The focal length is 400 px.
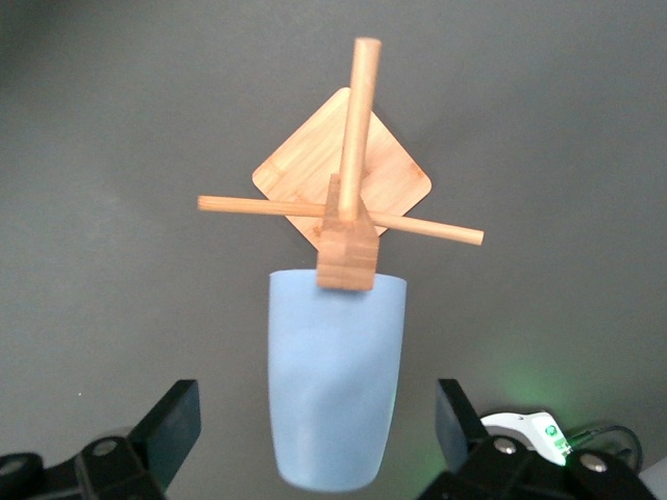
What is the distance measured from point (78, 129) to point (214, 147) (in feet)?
0.536

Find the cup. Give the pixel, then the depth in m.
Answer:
(336,376), 0.190 m

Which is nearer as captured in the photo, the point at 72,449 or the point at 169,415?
the point at 169,415

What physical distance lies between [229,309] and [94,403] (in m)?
0.250

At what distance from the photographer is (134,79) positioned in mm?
469

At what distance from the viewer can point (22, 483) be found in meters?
0.093

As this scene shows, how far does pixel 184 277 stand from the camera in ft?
1.736

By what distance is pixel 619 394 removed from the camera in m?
0.585

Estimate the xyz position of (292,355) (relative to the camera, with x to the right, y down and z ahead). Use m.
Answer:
(-0.021, 0.051, 0.196)

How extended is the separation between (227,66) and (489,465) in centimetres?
48.6

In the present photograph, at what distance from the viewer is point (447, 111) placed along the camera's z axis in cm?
48.5

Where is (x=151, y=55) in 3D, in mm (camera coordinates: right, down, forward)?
(-214, -227, 463)

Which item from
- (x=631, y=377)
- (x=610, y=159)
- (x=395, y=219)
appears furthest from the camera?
(x=631, y=377)

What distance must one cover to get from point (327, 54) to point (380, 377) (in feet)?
1.303

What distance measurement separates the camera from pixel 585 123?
0.490m

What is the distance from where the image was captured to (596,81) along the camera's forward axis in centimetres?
47.9

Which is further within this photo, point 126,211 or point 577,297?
point 577,297

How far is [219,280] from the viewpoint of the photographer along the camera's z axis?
20.90 inches
